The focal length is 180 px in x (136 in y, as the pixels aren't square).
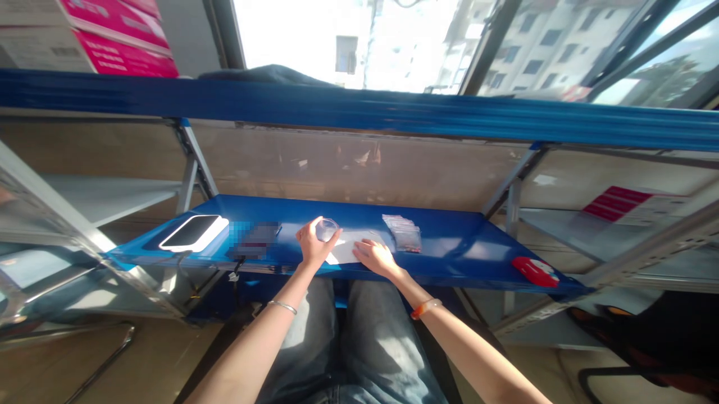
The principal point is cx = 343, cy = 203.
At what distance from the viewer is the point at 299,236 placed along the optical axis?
426 millimetres

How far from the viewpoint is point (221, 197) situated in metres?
0.765

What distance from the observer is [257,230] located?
49.9 cm

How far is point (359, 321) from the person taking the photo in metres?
0.394

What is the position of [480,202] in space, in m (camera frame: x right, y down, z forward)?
(0.752, -0.009, 0.983)

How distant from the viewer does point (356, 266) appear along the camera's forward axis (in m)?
0.434

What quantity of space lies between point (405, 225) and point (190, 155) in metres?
0.804

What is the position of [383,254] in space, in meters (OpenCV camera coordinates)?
(0.092, 0.158, 0.414)

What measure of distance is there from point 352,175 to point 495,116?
105.2cm

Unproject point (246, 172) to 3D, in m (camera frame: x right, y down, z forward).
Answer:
(-0.708, -0.297, 1.311)

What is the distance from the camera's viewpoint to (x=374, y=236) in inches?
21.16

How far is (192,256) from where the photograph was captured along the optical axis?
1.432 ft

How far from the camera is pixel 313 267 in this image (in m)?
0.379

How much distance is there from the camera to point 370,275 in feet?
1.481
